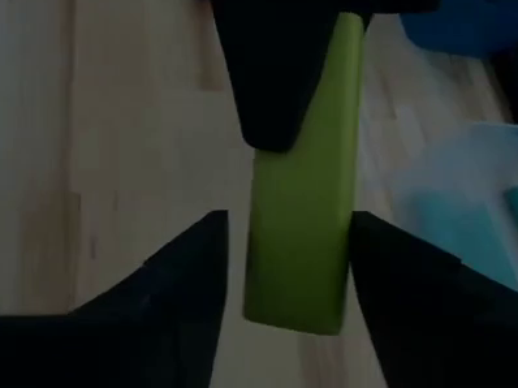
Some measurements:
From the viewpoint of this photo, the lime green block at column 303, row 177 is 9.4 cm away.
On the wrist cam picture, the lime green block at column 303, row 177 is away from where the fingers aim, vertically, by 1.8 cm up.
